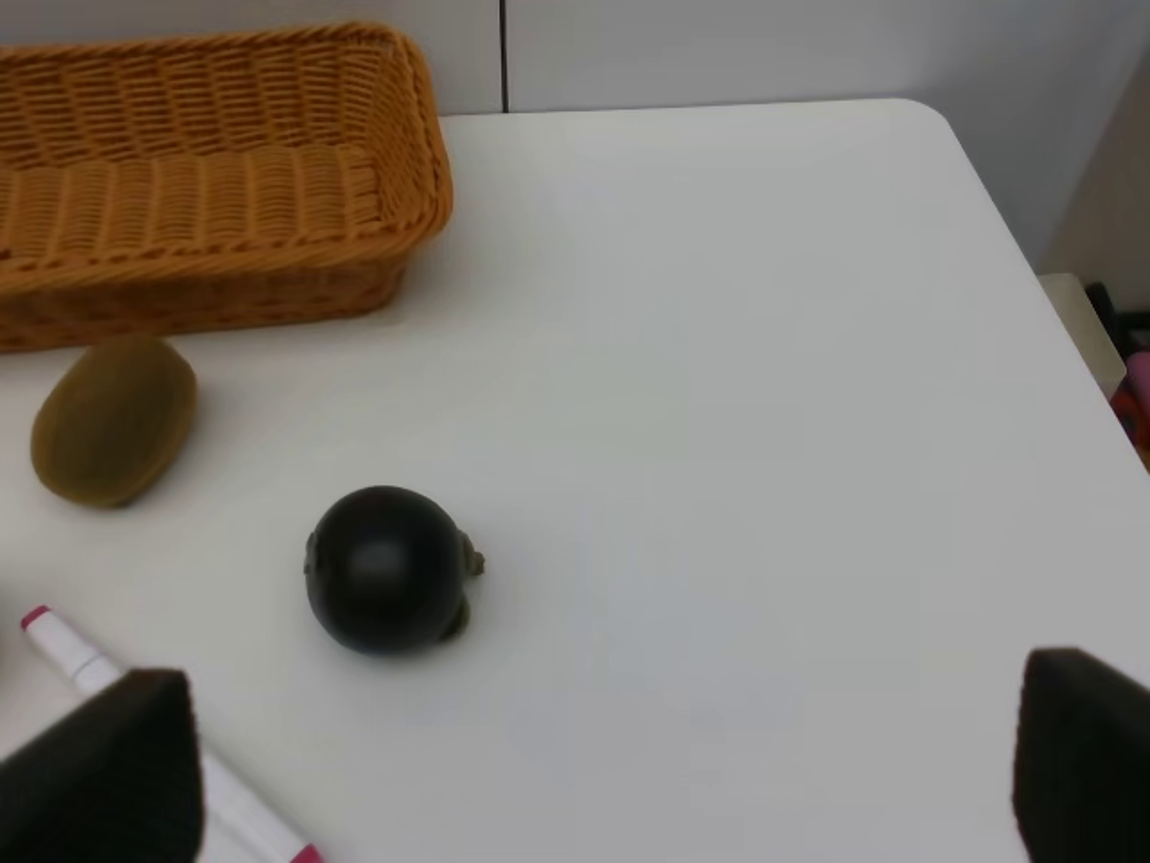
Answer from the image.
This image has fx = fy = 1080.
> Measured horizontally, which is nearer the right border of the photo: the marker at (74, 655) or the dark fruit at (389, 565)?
the dark fruit
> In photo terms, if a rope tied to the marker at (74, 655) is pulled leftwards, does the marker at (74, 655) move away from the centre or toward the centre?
away from the centre
